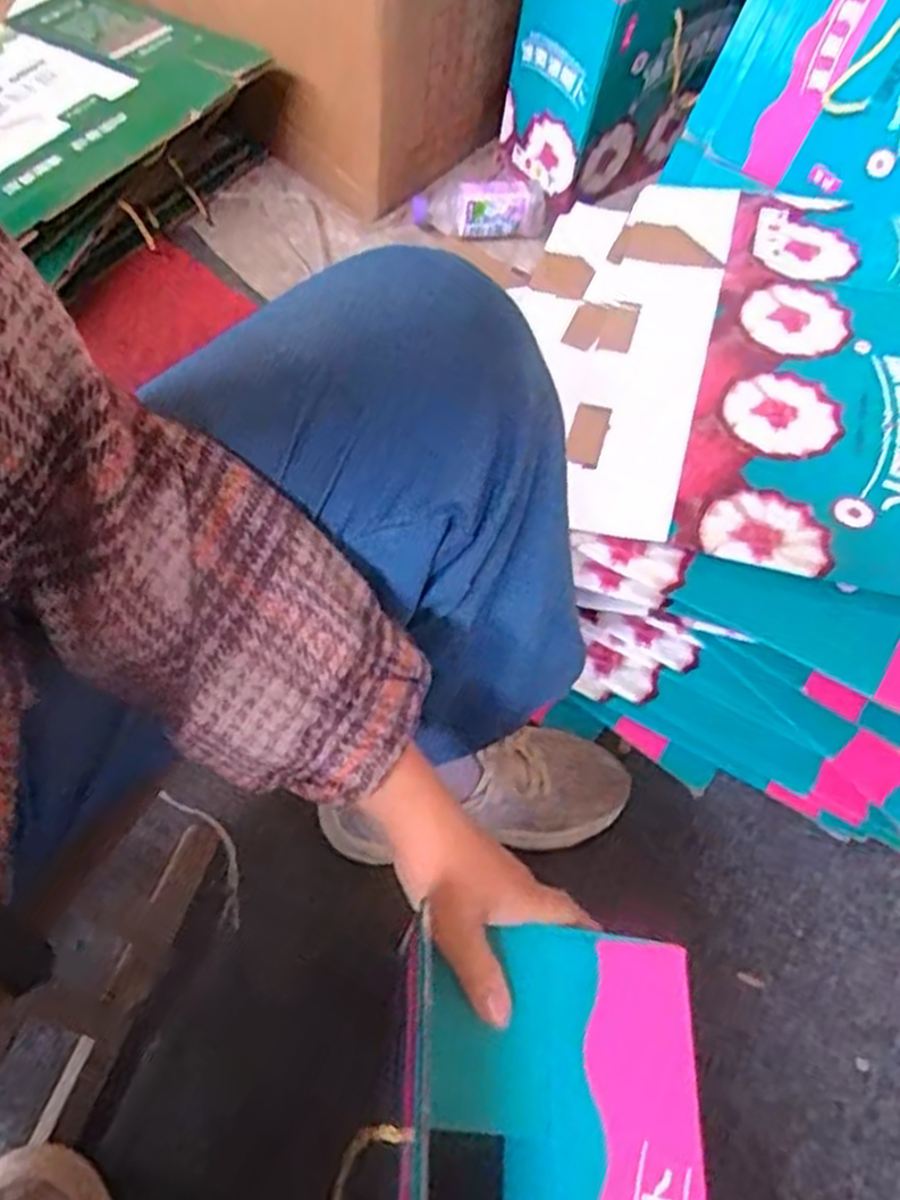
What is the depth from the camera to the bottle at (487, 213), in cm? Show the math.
Edge pixels: (411, 213), (546, 206)
Real size parallel to the image plane ~ 16.8 cm
Apparent size = sqrt((546 - 411)**2 + (213 - 206)**2) = 135 px
Focal length ~ 850 px
Distance = focal length * real size / apparent size = 850 * 16.8 / 135 = 105.8 cm
